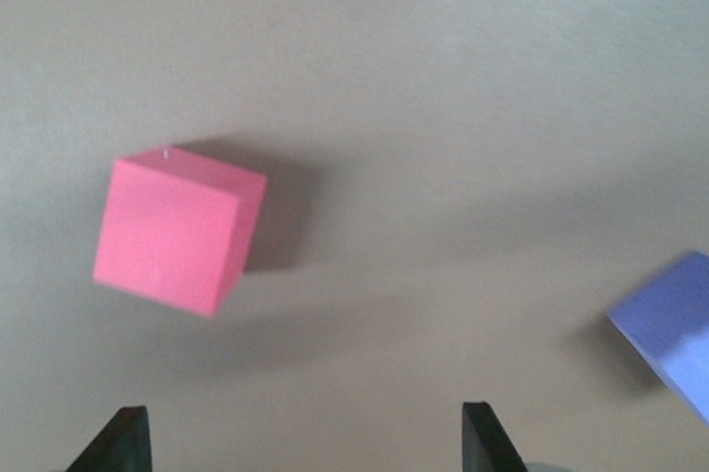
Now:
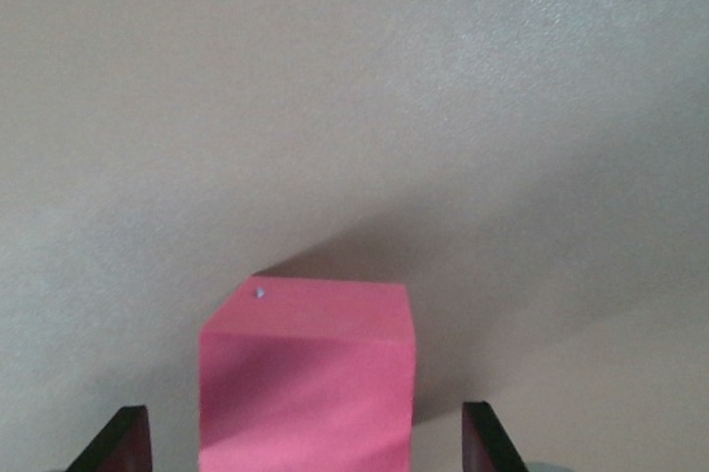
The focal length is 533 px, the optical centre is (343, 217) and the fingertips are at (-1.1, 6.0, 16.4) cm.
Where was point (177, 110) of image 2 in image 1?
[141, 19]
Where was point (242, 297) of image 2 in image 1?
[153, 154]
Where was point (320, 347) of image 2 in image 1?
[190, 189]
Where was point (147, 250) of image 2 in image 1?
[100, 109]
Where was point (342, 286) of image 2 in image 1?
[224, 165]
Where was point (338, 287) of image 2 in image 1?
[220, 164]
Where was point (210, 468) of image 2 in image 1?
[104, 244]
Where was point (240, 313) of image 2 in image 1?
[146, 160]
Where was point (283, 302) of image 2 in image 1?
[179, 162]
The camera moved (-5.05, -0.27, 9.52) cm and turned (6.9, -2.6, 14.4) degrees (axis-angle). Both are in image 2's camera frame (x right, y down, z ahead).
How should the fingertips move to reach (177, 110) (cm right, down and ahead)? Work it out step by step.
Same point in image 1: (141, 19)
Lens distortion: small, but there's too little parallax to triangulate reliably
Estimated depth ≈ 19.2 cm
Right of the camera = (x - centre x) · depth / focal length = (177 - 343) · 19.2 / 533 = -6.0 cm
Down from the camera = (y - centre y) · depth / focal length = (110 - 217) · 19.2 / 533 = -3.9 cm
Offset = (right, down, depth) - fingertips = (-6.0, -3.9, 19.2) - (-1.1, 6.0, 16.4) = (-4.9, -9.9, 2.8) cm
Would the fingertips close on that exact spot? no
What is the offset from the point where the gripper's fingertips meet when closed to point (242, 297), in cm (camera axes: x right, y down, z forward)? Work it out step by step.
Same point in image 1: (153, 154)
Lens distortion: small
Corrected for the turn = (153, 154) rotated by (-6.9, 2.6, -14.4) degrees = (178, 264)
Disparity in x = 178 - 242 = -64 px
Pixels from centre = 178 - 343 = -165 px
Depth = (focal length · move right - pixels from centre · move ahead) / disparity = (533 · (-5.05) - (-165) · 9.52) / (-64) = (-2691.65 - (-1570.8)) / (-64) = -1120.85 / (-64) = 17.5 cm
Right of the camera = (x - centre x) · depth / focal length = (242 - 343) · 17.5 / 533 = -3.3 cm
Down from the camera = (y - centre y) · depth / focal length = (297 - 217) · 17.5 / 533 = 2.6 cm
Offset = (right, down, depth) - fingertips = (-3.3, 2.6, 17.5) - (-1.1, 6.0, 16.4) = (-2.2, -3.4, 1.1) cm
Would the fingertips close on that exact spot? no
